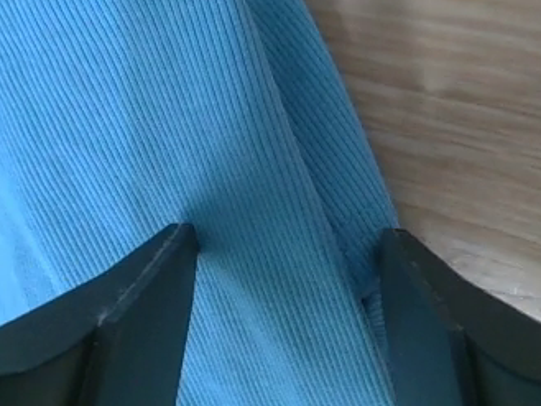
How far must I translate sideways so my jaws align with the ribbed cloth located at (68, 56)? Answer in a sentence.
The sideways correction needed to align the end effector with the ribbed cloth is 4.8 cm to the left.
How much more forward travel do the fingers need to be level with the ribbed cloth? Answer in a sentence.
Ignoring sideways offset, the ribbed cloth is ahead of the fingertips along the approach axis by 2.8 cm.
